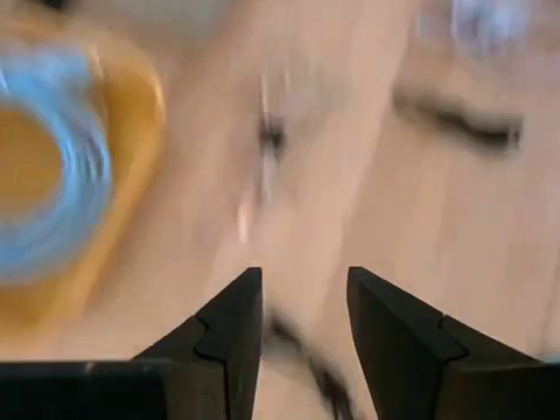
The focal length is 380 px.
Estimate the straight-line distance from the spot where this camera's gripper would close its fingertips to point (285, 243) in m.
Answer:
0.207

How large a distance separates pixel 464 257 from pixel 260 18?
0.280m

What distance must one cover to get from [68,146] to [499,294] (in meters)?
0.363

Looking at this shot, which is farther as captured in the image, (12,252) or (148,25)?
(148,25)

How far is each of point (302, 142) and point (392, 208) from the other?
0.316 feet

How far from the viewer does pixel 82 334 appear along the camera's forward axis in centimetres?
28.8

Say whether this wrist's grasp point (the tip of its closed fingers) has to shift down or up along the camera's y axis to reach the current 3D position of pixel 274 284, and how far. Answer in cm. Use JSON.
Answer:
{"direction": "down", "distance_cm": 4.1}

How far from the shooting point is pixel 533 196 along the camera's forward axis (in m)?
0.345

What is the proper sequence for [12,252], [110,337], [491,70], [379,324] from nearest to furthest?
[379,324] < [12,252] < [110,337] < [491,70]

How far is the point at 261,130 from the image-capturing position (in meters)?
0.329

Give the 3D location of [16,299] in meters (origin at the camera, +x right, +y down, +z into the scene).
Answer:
(-0.182, 0.062, 0.253)

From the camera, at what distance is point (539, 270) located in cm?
33.5

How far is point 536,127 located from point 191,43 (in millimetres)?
324

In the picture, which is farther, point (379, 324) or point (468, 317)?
point (468, 317)

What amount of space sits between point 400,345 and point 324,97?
0.969 feet

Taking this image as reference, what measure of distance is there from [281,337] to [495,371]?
271 mm

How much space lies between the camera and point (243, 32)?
1.117 feet

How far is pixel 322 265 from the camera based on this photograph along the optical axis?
0.317 meters

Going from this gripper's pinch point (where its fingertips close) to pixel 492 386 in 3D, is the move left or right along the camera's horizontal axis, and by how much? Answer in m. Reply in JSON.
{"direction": "right", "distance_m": 0.020}

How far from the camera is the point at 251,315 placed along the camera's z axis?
79 mm

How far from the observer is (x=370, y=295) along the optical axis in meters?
0.087

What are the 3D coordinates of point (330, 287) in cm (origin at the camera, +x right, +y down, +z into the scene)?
(4.2, 6.4, 31.5)

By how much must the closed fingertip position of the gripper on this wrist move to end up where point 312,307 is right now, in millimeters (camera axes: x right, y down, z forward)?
(20, 60, 201)

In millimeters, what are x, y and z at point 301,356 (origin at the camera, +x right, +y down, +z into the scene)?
(17, 118, 303)

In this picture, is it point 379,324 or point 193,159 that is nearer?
point 379,324

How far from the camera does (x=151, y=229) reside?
30.6 centimetres

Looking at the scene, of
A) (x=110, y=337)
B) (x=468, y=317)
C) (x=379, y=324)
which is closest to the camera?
(x=379, y=324)
